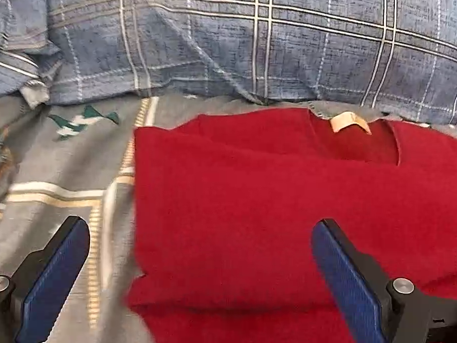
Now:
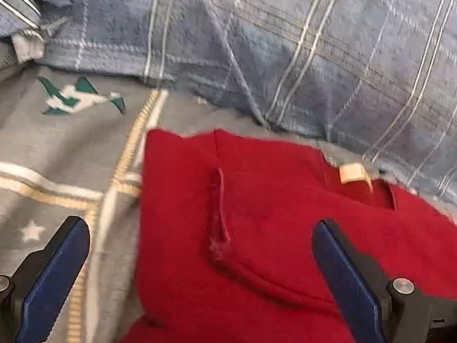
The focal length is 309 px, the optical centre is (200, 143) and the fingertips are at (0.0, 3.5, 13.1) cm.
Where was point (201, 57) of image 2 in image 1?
[176, 59]
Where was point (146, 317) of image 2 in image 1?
[146, 277]
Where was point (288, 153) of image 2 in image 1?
[274, 120]
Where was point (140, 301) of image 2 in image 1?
[139, 266]
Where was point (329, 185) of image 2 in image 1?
[320, 140]
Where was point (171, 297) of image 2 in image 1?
[167, 259]
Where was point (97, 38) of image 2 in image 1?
[89, 71]
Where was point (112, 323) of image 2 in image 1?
[119, 285]
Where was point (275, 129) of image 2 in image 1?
[266, 103]
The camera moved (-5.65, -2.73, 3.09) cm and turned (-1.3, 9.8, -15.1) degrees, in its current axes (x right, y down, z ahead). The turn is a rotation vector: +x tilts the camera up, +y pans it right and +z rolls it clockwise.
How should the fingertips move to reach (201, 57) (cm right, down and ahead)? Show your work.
Same point in image 1: (176, 59)
Lens distortion: small
With the camera's turn undone = (176, 59) rotated by (1.3, -9.8, 15.1) degrees = (147, 39)
Disparity in x = 147 − 201 = -54 px
Pixels from centre = 147 − 200 = -53 px
Depth = (focal length × move right − pixels from centre × move ahead) ÷ disparity = (309 × (-5.65) − (-53) × 3.09) ÷ (-54) = (-1745.85 − (-163.77)) ÷ (-54) = -1582.08 ÷ (-54) = 29.3 cm
Right of the camera ≈ 0.1 cm
Down from the camera ≈ -8.4 cm
Offset = (right, down, depth) − fingertips = (0.1, -8.4, 29.3) − (0.0, 3.5, 13.1) = (0.1, -11.9, 16.2) cm
Between the fingers? no
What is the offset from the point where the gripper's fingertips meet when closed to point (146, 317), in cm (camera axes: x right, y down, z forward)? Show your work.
Same point in image 1: (146, 277)
Lens distortion: large, but it mostly cancels out here
With the camera's turn undone = (146, 277) rotated by (1.3, -9.8, 15.1) degrees = (56, 249)
Disparity in x = 56 − 146 = -90 px
Pixels from centre = 56 − 200 = -144 px
Depth = (focal length × move right − pixels from centre × move ahead) ÷ disparity = (309 × (-5.65) − (-144) × 3.09) ÷ (-90) = (-1745.85 − (-444.96)) ÷ (-90) = -1300.89 ÷ (-90) = 14.5 cm
Right of the camera ≈ -2.8 cm
Down from the camera ≈ 9.4 cm
Offset = (right, down, depth) − fingertips = (-2.8, 9.4, 14.5) − (0.0, 3.5, 13.1) = (-2.8, 5.9, 1.4) cm
Between the fingers? no
